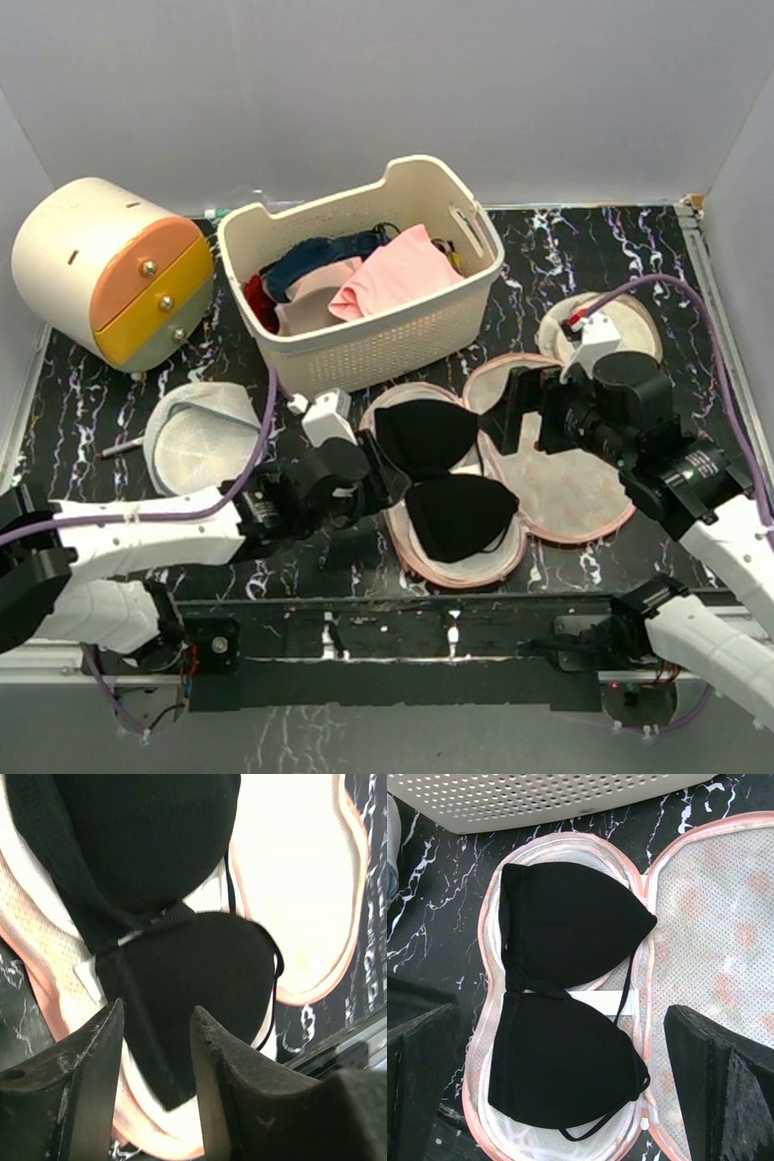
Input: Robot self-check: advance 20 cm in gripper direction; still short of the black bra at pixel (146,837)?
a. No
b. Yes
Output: a
